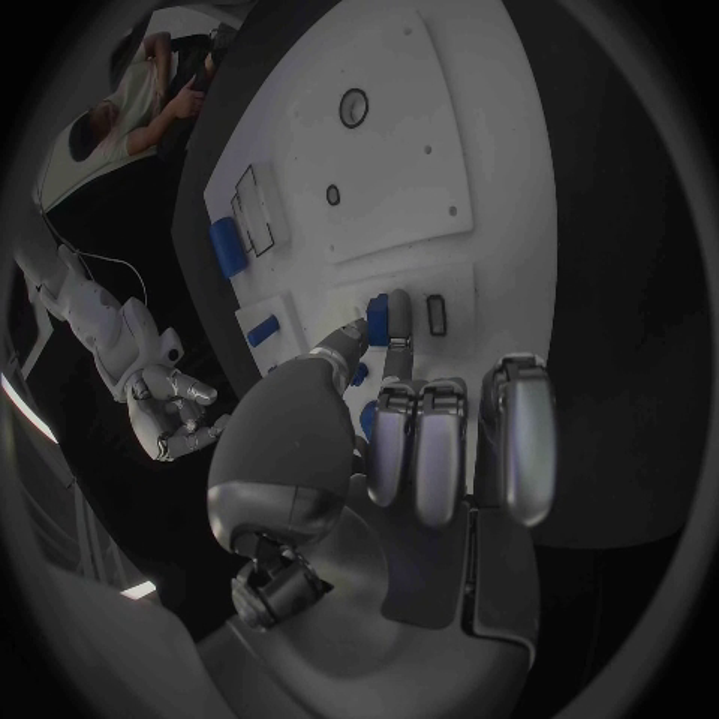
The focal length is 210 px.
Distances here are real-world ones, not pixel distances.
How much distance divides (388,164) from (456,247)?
0.058m

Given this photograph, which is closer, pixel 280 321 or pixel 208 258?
pixel 280 321

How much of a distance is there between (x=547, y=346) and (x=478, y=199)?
0.085 metres

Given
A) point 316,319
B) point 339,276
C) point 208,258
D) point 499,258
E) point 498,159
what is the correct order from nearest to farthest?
point 498,159 < point 499,258 < point 339,276 < point 316,319 < point 208,258

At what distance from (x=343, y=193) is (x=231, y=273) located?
17.9 centimetres

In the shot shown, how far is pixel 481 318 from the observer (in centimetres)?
12.1

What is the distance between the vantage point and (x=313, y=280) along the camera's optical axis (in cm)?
18.7

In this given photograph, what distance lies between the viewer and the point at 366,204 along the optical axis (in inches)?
4.69

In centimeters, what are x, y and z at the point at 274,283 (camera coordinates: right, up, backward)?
(-10.4, 7.3, -22.2)

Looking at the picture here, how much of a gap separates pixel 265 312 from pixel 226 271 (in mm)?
68

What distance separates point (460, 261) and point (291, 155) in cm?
15.3

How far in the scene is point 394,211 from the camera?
11.2cm

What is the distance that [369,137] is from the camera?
0.096m

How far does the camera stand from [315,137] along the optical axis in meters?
0.114

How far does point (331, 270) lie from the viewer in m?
0.170

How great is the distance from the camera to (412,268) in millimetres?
130

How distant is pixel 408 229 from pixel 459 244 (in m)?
0.032

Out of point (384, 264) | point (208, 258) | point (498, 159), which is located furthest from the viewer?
point (208, 258)

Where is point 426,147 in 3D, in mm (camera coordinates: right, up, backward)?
(34, 94, -85)

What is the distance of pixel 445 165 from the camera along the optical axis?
85mm

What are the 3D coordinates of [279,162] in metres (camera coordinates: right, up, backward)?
(-0.076, 0.144, -0.143)

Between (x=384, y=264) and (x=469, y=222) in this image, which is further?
(x=384, y=264)

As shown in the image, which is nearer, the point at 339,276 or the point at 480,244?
the point at 480,244
